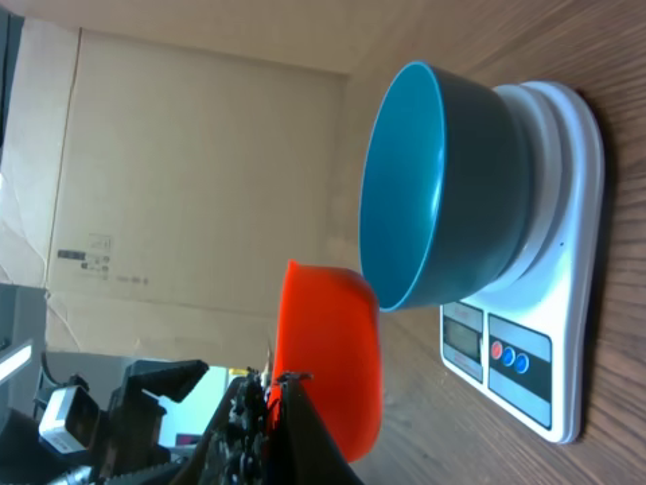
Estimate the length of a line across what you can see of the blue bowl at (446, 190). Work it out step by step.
Actual span ≈ 13.3 cm
Edges: (428, 305), (463, 79)
Apparent span = √((463 - 428)² + (305 - 79)²) = 229 px
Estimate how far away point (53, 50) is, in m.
1.021
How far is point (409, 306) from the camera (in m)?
0.272
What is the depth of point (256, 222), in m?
1.117
